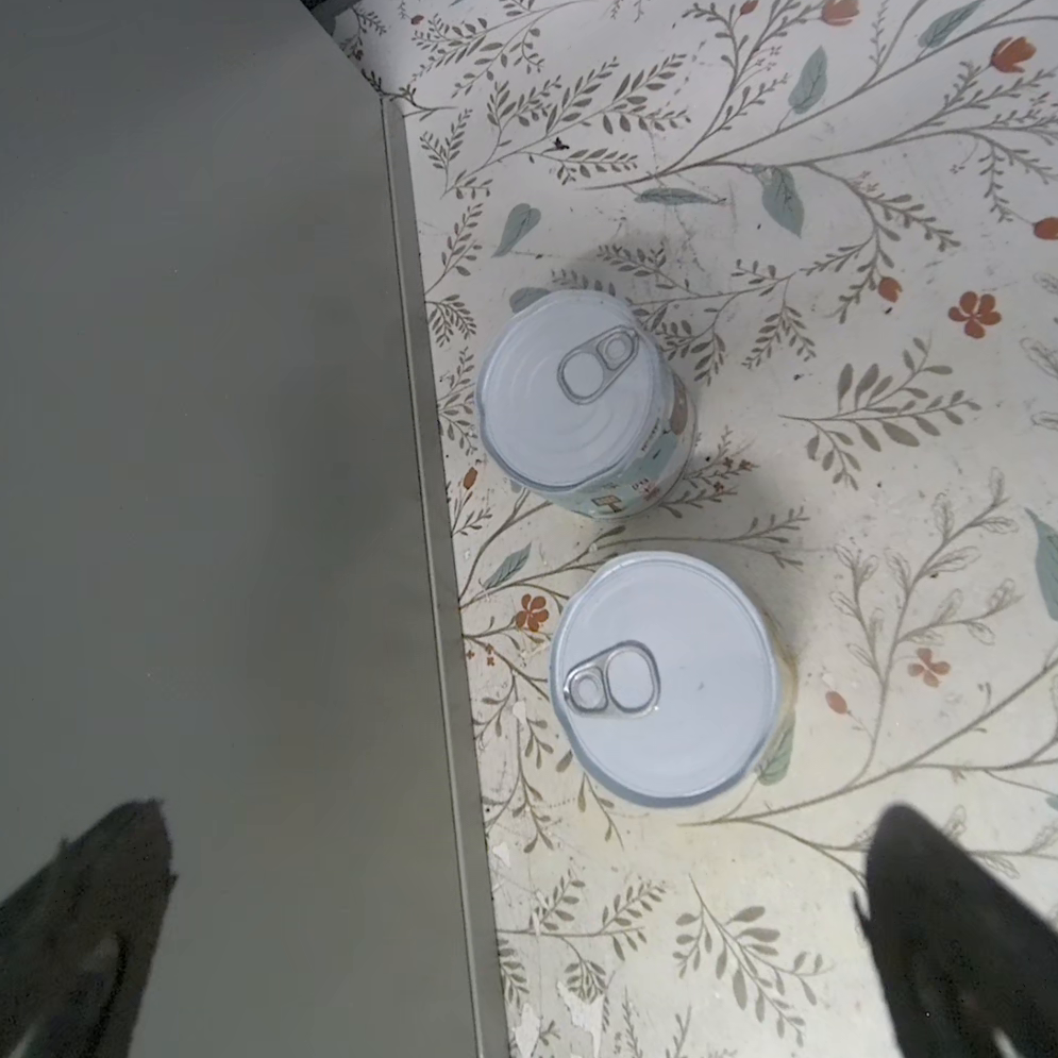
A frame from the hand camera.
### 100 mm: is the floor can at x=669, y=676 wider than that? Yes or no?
no

